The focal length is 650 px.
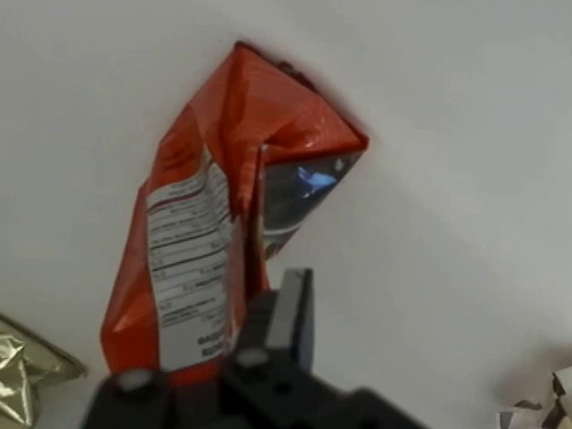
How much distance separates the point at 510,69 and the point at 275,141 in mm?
93

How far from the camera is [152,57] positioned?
0.946ft

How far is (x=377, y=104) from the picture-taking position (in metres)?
0.269

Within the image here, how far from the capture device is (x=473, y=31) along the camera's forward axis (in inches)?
9.18

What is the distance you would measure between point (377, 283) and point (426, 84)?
13.5 centimetres

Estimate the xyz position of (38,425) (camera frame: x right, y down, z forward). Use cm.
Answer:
(-19.3, 16.7, 53.9)

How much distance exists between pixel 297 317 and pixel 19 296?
39.9 centimetres

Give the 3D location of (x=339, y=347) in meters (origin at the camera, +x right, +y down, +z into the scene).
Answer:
(0.035, 0.086, 0.416)

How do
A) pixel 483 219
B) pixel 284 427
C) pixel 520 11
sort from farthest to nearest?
pixel 483 219, pixel 520 11, pixel 284 427

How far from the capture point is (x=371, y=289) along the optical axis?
362 mm

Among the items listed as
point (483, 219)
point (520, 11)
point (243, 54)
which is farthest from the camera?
point (483, 219)

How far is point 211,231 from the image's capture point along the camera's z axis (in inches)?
10.20

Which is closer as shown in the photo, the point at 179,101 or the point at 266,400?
the point at 266,400

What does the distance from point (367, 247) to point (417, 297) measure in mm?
46

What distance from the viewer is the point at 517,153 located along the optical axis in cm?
26.5

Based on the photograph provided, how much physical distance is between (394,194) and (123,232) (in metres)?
0.168

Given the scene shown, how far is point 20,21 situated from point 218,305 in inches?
6.15

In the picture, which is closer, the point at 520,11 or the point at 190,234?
the point at 520,11

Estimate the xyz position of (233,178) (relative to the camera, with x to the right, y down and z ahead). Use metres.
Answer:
(-0.018, -0.013, 0.231)

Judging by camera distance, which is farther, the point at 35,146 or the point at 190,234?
the point at 35,146

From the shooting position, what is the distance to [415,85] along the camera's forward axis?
257 mm

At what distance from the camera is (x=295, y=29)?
0.842 ft

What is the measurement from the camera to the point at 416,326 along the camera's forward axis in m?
0.375
